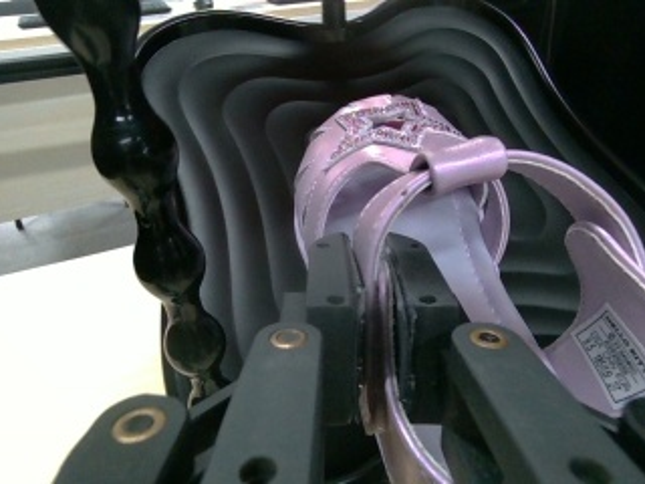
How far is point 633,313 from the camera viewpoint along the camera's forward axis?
0.10 meters

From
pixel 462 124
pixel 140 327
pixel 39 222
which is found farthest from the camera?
pixel 39 222

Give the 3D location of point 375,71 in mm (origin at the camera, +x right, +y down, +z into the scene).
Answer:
(36, -115, 294)

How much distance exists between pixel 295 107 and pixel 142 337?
22.6cm

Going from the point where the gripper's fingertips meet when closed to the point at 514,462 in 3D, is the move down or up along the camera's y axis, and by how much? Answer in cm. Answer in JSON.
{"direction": "down", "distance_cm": 1.9}

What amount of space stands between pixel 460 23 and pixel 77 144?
1.33 m

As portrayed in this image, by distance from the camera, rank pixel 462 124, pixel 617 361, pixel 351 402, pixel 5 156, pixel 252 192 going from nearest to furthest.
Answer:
1. pixel 351 402
2. pixel 617 361
3. pixel 252 192
4. pixel 462 124
5. pixel 5 156

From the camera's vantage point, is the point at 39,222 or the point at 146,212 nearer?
the point at 146,212

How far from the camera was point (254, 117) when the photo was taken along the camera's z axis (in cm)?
26.2

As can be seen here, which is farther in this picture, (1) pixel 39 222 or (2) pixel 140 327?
(1) pixel 39 222

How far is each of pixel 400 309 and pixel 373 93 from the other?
23.3 centimetres

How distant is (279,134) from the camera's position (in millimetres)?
259

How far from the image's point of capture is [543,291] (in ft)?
0.74

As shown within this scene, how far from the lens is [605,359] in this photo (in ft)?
0.38

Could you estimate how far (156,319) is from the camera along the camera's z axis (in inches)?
14.75

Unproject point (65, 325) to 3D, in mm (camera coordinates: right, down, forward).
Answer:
(-220, 72, 373)

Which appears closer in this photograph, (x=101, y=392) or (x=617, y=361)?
(x=617, y=361)

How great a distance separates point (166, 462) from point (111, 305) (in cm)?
38.2

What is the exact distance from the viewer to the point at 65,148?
1.32 metres

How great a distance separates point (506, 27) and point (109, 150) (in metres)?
0.33

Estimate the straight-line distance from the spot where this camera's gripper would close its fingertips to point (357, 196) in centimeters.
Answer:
3.6

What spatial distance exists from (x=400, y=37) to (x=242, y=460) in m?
0.31

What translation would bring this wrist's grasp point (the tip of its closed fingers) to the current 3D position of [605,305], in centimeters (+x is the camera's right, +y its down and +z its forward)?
(6.5, 0.9, 0.1)

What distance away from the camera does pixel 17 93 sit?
119.0 centimetres

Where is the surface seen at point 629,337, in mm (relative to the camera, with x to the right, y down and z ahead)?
(75, 23, 105)

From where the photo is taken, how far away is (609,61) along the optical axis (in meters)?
0.81

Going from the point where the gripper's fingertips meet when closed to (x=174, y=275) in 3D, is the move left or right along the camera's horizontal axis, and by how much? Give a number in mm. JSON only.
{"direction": "left", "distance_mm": 44}
